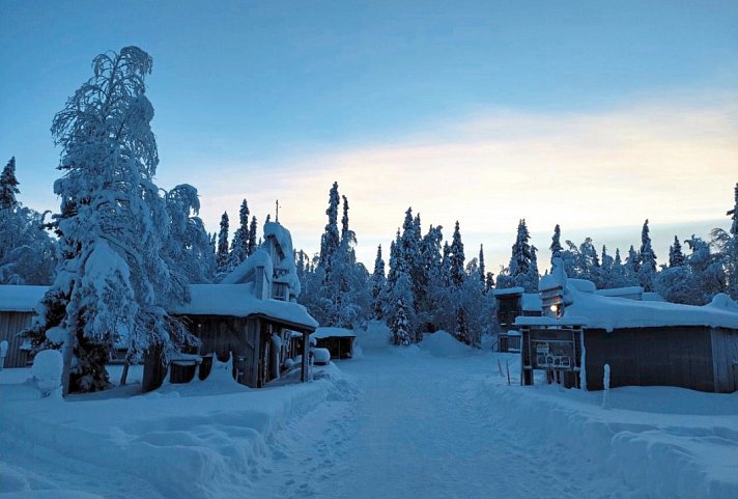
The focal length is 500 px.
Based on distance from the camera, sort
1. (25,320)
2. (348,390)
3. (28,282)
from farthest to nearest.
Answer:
(28,282), (25,320), (348,390)

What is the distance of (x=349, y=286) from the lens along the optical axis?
58656 millimetres

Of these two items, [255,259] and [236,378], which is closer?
[236,378]

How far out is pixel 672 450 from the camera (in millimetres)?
7512

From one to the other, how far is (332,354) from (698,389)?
3163 centimetres

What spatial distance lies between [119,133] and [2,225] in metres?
34.6

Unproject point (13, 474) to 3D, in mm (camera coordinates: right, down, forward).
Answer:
(-3960, 2509, 5574)

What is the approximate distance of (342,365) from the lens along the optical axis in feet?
130

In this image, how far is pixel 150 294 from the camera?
16453 mm

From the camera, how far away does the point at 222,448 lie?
8.52 metres

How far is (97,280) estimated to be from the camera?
1490cm

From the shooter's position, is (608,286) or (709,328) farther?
(608,286)

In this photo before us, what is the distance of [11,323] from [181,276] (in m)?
14.7

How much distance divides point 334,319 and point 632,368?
1487 inches

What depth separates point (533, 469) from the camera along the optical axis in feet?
30.8

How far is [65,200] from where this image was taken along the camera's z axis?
1612 centimetres

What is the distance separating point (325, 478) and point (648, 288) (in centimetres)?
6927

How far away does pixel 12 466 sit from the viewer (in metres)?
6.82

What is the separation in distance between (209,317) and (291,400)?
24.7 ft

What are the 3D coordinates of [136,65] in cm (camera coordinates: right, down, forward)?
(-787, -621, 1691)

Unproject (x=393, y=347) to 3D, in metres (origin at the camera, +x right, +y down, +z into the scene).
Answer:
(2.67, 10.68, 54.78)

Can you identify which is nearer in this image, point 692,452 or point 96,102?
point 692,452

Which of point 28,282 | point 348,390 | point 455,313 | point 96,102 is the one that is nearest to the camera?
point 96,102
